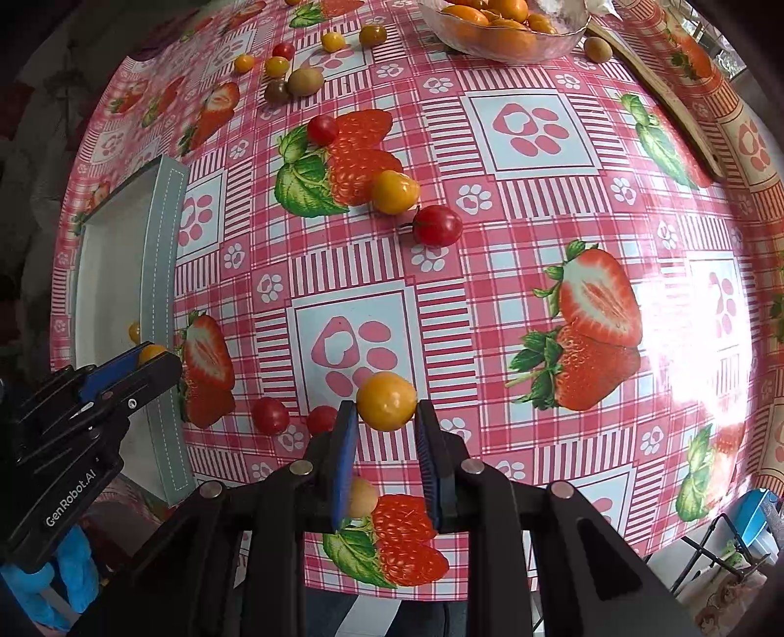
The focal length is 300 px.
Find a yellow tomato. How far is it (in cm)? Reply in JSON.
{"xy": [387, 397], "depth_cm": 11.3}
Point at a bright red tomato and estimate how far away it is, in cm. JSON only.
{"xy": [436, 224], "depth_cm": 13.5}
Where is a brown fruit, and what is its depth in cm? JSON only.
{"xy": [306, 80], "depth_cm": 15.3}
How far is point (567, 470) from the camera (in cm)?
13.5
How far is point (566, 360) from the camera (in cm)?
13.7
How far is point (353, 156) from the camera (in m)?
0.164
